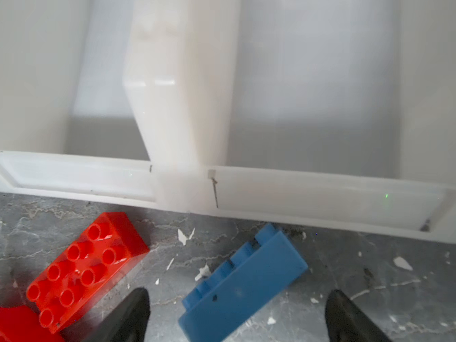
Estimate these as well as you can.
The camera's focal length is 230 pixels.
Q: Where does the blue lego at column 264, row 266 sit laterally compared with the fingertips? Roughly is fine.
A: Right 13 mm
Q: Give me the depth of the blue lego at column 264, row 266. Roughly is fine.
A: Approximately 107 mm
